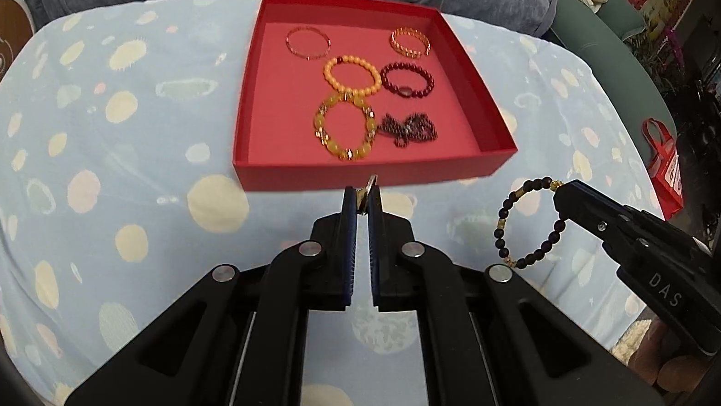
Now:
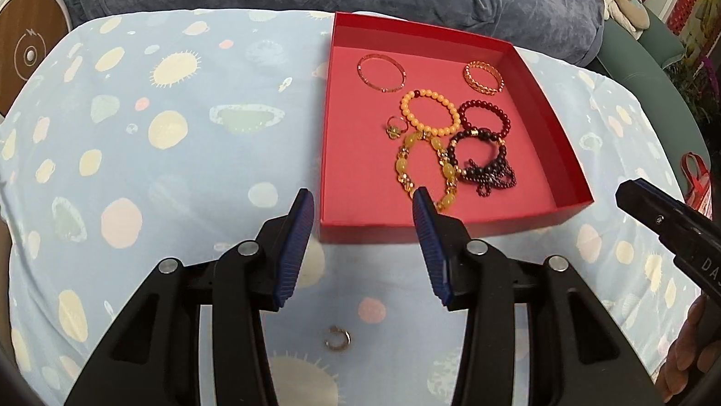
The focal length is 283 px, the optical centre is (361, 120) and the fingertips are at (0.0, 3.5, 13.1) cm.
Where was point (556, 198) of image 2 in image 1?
[480, 148]
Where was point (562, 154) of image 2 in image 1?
[485, 109]
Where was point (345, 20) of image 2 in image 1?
out of view
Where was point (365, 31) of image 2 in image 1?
[293, 7]
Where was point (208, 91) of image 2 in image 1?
[154, 71]
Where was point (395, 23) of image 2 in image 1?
out of view
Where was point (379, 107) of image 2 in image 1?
[304, 73]
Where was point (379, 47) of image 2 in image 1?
[307, 20]
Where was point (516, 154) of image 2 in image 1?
[439, 109]
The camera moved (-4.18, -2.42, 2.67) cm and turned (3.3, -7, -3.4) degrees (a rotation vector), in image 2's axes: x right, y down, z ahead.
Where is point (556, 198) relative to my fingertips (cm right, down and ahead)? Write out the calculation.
In image 1: (480, 148)
Lens distortion: too large to triangulate
Depth by eye ≈ 23.5 cm
Right of the camera ≈ 20.3 cm
Down from the camera ≈ 8.1 cm
From the fingertips = (right, down, depth) − fingertips = (20.3, 8.1, 23.5) − (0.0, 3.5, 13.1) = (20.3, 4.6, 10.4) cm
Is that point where the fingertips would close? no
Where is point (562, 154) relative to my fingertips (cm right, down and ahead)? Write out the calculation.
In image 1: (485, 109)
Lens distortion: too large to triangulate
Depth by eye ≈ 23.6 cm
Right of the camera ≈ 20.7 cm
Down from the camera ≈ 3.5 cm
From the fingertips = (right, down, depth) − fingertips = (20.7, 3.5, 23.6) − (0.0, 3.5, 13.1) = (20.7, 0.0, 10.5) cm
Is that point where the fingertips would close? no
